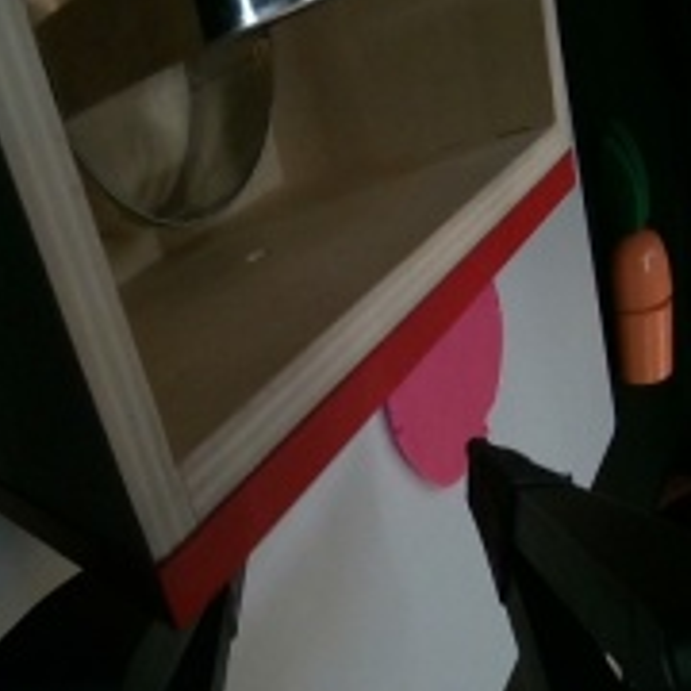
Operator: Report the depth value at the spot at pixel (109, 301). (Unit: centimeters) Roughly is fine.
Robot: The spot at pixel (109, 301) appears at a camera distance of 7 cm.
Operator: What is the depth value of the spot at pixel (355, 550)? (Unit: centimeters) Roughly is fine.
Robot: The distance between the lens and the spot at pixel (355, 550) is 24 cm.
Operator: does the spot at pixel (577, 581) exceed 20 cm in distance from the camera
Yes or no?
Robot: No.
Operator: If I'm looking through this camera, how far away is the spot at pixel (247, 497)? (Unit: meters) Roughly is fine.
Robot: In camera coordinates, the spot at pixel (247, 497) has a depth of 0.09 m.
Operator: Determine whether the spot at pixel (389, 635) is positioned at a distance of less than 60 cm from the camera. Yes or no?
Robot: Yes.
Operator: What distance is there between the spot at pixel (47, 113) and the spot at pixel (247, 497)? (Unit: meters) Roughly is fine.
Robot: The spot at pixel (47, 113) and the spot at pixel (247, 497) sit about 0.05 m from each other.
